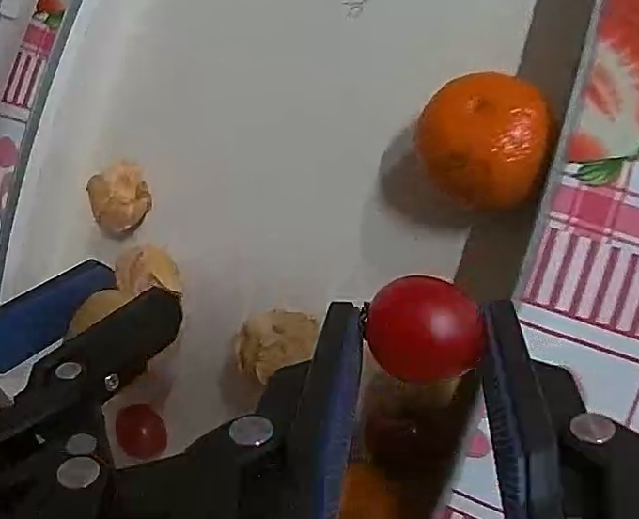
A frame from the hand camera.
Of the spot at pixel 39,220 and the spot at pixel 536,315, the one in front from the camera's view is the spot at pixel 536,315.
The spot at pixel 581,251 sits 6.4 in from the camera.
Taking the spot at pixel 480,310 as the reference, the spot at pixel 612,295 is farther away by 1.6 in.
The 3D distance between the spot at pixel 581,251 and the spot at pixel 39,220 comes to 9.1 in.
